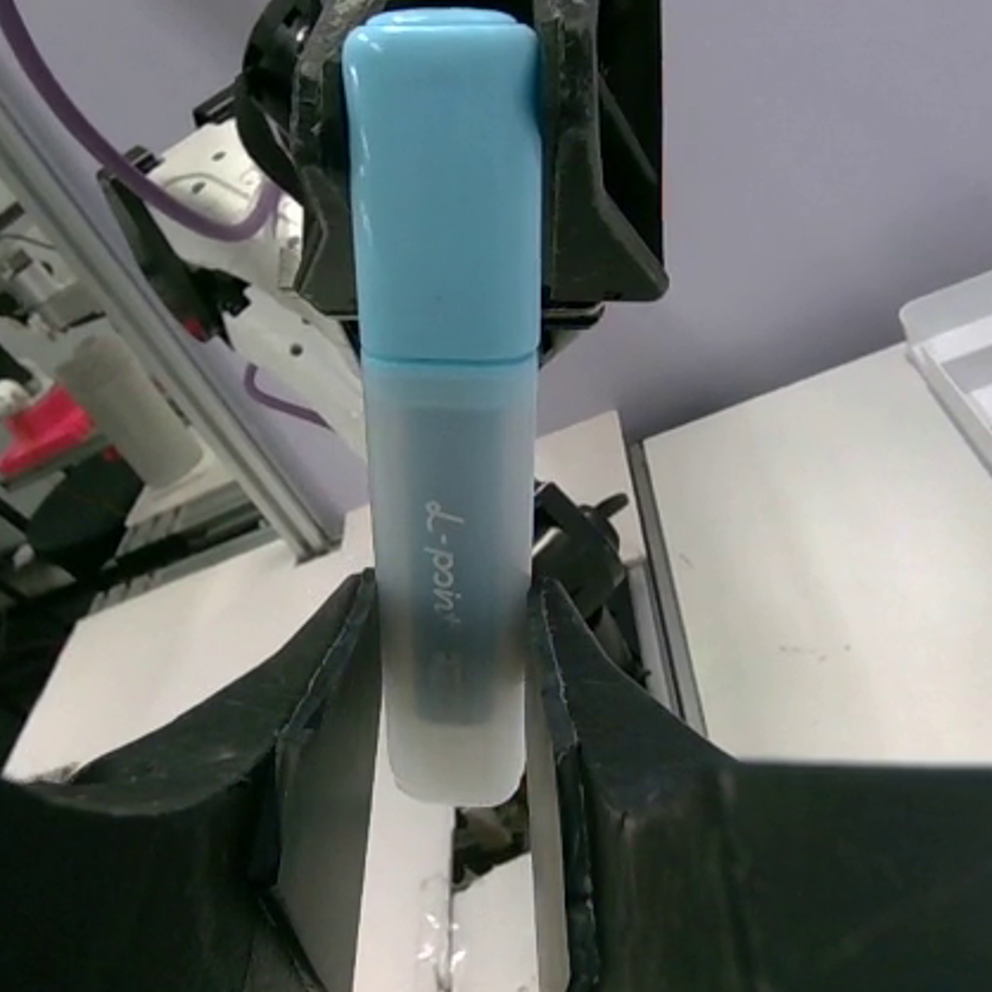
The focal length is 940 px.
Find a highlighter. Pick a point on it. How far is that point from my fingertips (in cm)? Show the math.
Where the fingertips would meet: pixel (453, 599), depth ≈ 14.9 cm
Highlighter: pixel (440, 81), depth ≈ 10.5 cm
Ahead = object depth - fingertip depth = 10.5 - 14.9 = -4.4 cm
Right of the fingertips ≈ 0.0 cm
Down from the fingertips ≈ -6.4 cm
Total distance = √(ahead² + right² + down²) = √((-4.4)² + 0.0² + (-6.4)²) = 7.8 cm
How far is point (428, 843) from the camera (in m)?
0.553
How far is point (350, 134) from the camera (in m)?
0.109
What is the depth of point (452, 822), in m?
0.559
